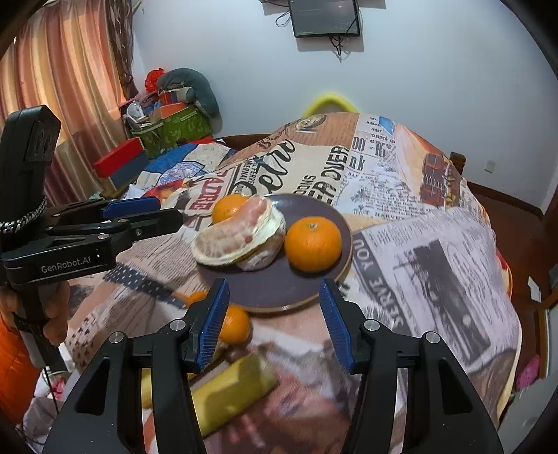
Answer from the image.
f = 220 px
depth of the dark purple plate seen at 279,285 About 23.0 cm
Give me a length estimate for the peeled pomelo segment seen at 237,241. About 11.0 cm
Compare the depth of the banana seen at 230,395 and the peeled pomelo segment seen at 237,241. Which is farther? The peeled pomelo segment
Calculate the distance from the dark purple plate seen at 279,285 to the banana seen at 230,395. About 12.8 cm
